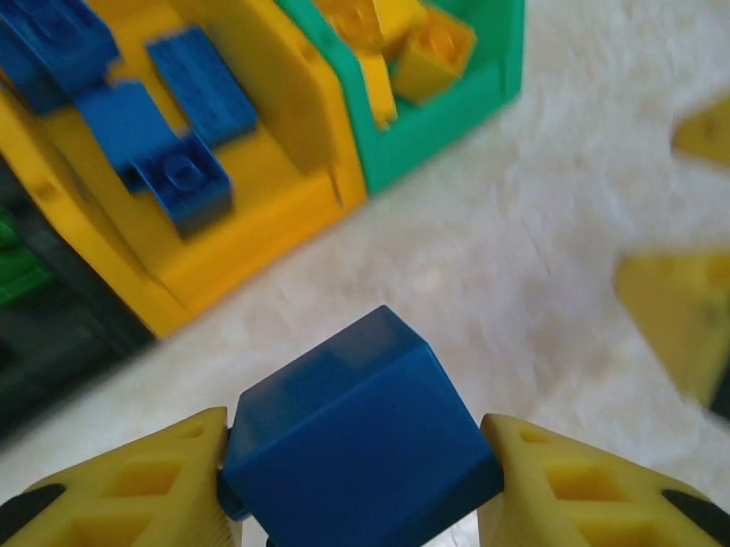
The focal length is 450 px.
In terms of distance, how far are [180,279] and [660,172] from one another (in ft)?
1.07

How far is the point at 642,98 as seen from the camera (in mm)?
329

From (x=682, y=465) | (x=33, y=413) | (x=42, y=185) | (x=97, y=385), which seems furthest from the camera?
(x=682, y=465)

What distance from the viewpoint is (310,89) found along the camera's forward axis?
0.627ft

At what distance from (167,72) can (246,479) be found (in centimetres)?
23.0

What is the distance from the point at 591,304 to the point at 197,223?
9.35 inches

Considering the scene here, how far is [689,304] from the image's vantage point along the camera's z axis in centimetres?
10.0

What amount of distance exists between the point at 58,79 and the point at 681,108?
403 mm

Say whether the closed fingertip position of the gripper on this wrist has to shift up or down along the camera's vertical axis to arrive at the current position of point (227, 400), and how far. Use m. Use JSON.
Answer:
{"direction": "down", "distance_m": 0.028}

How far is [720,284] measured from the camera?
0.11 m

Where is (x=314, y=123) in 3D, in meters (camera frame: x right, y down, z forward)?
(-0.020, -0.071, 0.207)

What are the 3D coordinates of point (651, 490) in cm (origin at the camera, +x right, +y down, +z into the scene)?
(4.2, 3.1, 6.4)

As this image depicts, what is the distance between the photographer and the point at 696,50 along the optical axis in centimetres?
35.2

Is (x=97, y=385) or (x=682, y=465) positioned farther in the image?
(x=682, y=465)

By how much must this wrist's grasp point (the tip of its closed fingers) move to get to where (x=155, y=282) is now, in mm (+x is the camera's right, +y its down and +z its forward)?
(-84, -32, 91)

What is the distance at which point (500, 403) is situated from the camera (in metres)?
0.25

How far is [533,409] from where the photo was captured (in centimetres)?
25.7

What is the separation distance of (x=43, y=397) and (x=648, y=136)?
397mm

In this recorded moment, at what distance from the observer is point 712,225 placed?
31.6cm

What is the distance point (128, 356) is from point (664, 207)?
344 millimetres

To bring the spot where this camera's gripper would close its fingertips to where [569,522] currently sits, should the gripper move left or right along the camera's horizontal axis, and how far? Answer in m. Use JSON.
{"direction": "right", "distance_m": 0.026}

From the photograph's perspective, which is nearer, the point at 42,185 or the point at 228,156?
the point at 42,185

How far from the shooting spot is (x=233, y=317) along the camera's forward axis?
235 mm

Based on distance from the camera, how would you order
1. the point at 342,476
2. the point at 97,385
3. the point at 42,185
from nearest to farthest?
the point at 342,476, the point at 42,185, the point at 97,385

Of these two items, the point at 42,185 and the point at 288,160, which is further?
the point at 288,160

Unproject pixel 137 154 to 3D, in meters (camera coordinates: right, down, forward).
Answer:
(-0.102, -0.057, 0.207)

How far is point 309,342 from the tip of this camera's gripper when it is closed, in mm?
149
